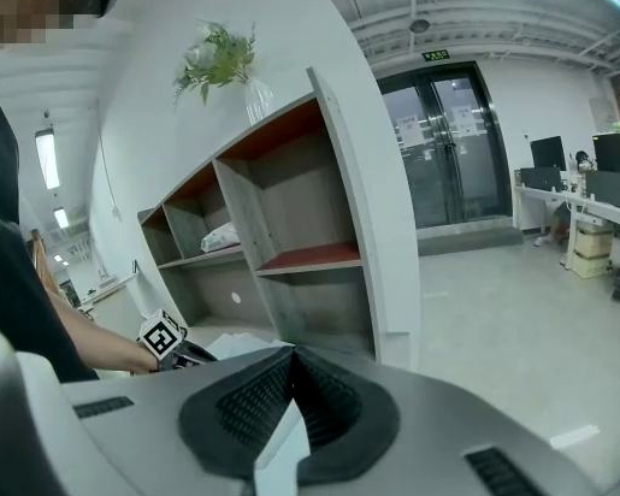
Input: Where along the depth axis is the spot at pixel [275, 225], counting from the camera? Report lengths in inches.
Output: 19.2 in
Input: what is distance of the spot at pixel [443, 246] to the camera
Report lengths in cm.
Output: 251.5 cm
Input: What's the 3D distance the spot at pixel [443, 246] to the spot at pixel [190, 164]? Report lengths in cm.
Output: 318.6 cm
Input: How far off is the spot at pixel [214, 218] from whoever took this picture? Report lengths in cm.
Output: 58.3 cm
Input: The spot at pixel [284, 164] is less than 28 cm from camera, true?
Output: no
